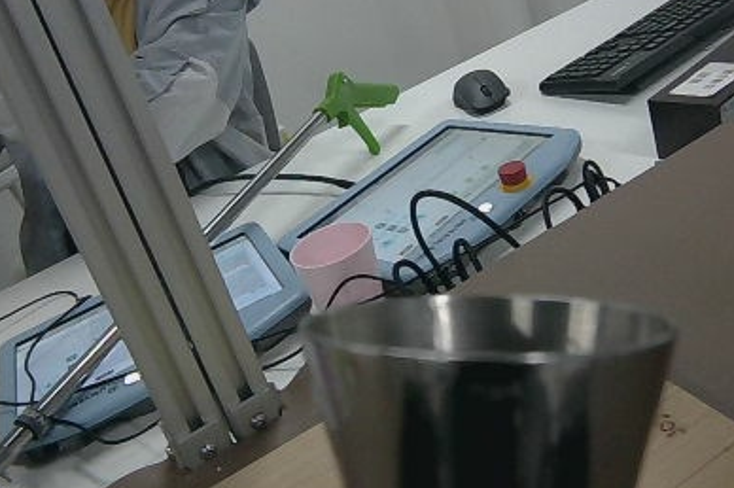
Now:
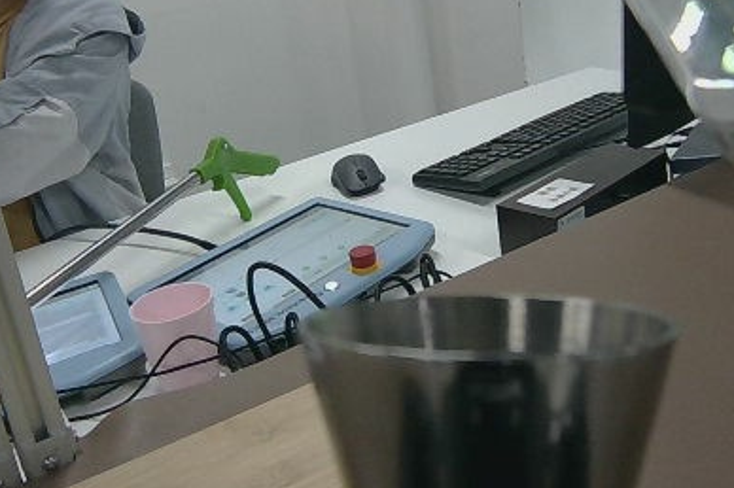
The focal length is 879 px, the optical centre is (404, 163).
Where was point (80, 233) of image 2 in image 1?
[216, 187]
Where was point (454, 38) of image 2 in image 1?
out of view
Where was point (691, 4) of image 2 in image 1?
out of view
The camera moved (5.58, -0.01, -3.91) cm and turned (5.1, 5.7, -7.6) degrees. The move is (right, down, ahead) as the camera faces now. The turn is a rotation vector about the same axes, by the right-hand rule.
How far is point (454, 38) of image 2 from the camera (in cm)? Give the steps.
Same point in image 1: out of view, so can't triangulate
Estimated depth ≈ 255.7 cm
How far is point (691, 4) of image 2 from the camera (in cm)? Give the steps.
Same point in image 1: out of view, so can't triangulate
Estimated depth ≈ 13.0 cm
